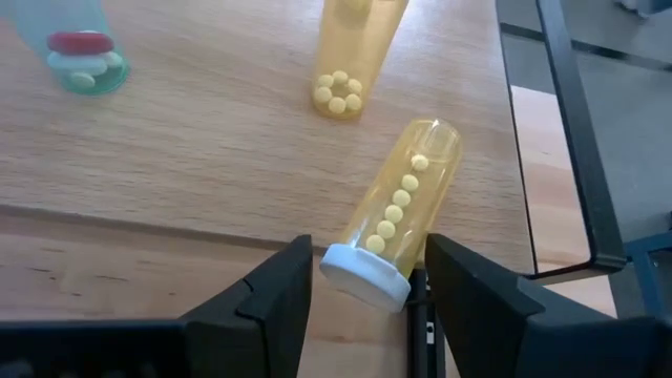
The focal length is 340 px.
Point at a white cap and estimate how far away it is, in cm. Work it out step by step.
Pixel: (360, 273)
Edges: (325, 256), (407, 295)
Size in pixels = sqrt((407 - 325)^2 + (295 - 256)^2) = 91 px
Physical size: about 2.6 cm
Distance = focal length * physical size / size in pixels = 340 * 2.6 / 91 = 9.7 cm
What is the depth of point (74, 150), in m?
0.109
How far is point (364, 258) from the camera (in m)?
0.098
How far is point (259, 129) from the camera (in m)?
0.126
